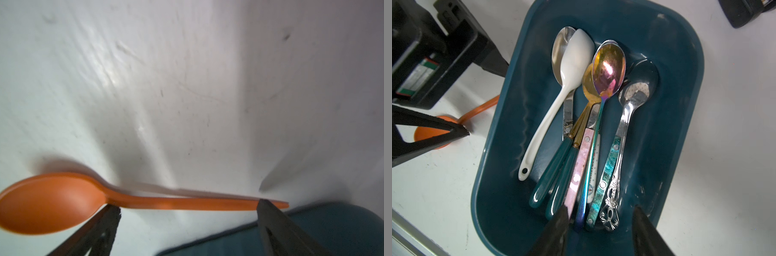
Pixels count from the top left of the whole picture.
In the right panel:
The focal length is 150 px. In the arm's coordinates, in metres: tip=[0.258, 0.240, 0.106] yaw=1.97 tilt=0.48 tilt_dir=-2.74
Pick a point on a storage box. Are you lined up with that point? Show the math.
Storage box: at (687, 67)
Spot straight below the gripper: (596, 174)
Error right in the picture ≈ 0.085 m
Error up in the picture ≈ 0.107 m
Picture right, in the arm's axes = (cos(yaw), sin(yaw)) = (cos(1.97), sin(1.97)) = (-0.389, 0.921)
Picture up, in the arm's axes = (-sin(yaw), cos(yaw)) = (-0.921, -0.389)
Move = error right × picture right + error up × picture up = 0.085 × (-0.389, 0.921) + 0.107 × (-0.921, -0.389) = (-0.132, 0.037) m
Goal = tip + move = (0.258, 0.240) + (-0.132, 0.037) = (0.126, 0.277) m
Distance to move = √((-0.132)² + 0.037²) = 0.137 m
Lined up (within 0.02 m)? 0.137 ≥ 0.02, so no
